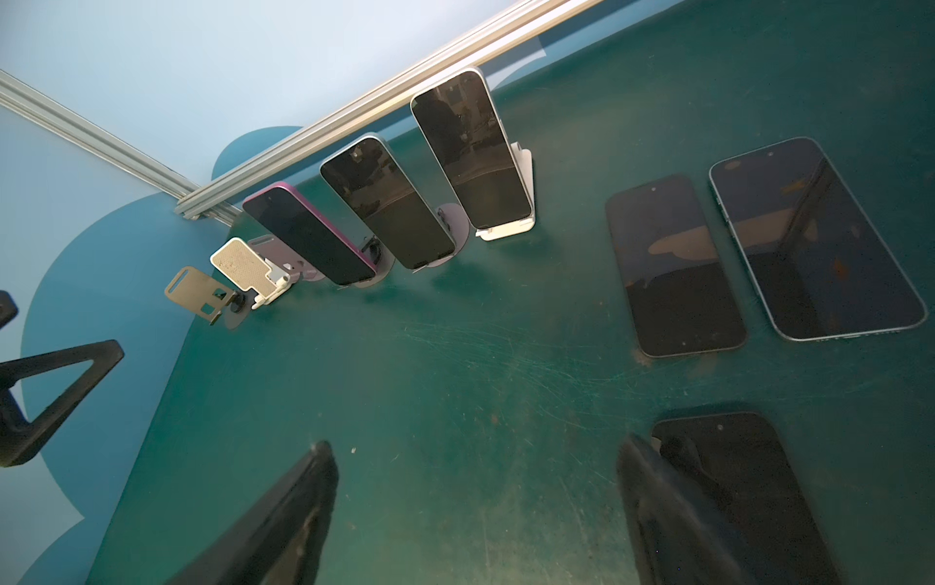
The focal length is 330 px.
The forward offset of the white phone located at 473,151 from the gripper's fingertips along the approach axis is 26 cm.
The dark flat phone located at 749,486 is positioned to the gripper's right.
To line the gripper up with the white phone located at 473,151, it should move 1 cm to the right and 4 cm up.
